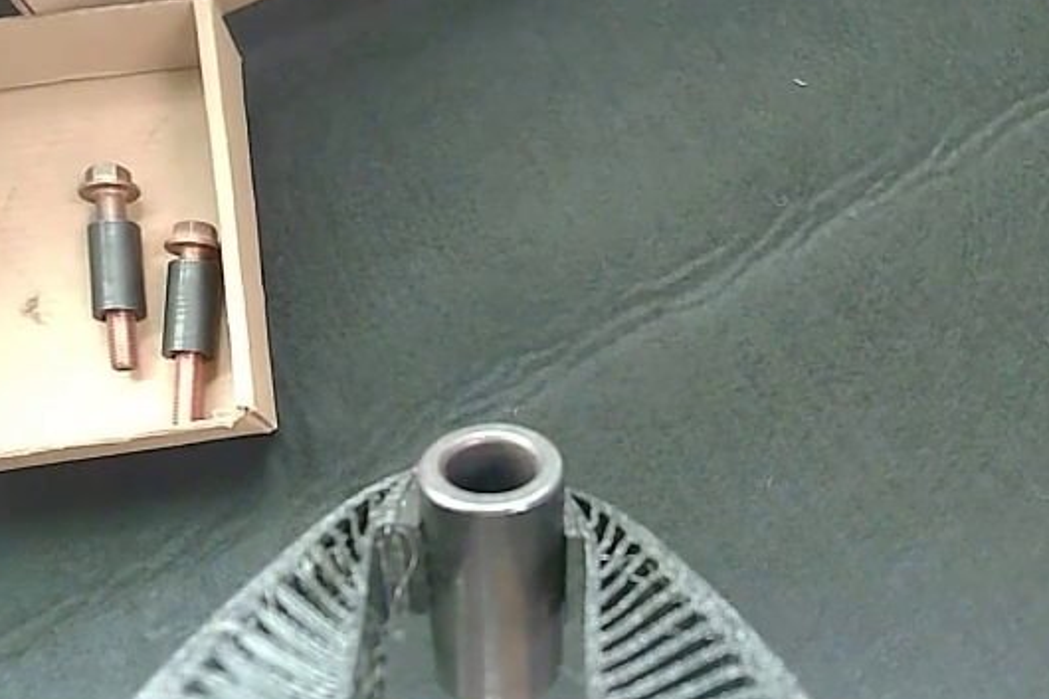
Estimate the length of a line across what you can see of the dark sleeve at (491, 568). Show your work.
Real span: about 1.9 cm
Edge pixels: (425, 571), (565, 566)
Span in the image = sqrt((565 - 425)^2 + (571 - 566)^2) = 140 px
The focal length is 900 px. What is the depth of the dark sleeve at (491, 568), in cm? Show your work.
Depth = focal length * real span / span in the image = 900 * 1.9 / 140 = 12.2 cm
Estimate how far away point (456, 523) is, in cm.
11.3
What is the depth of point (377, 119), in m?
0.355
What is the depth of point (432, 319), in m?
0.335
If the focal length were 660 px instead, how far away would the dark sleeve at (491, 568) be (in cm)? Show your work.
Depth = focal length * real span / span in the image = 660 * 1.9 / 140 = 9.0 cm
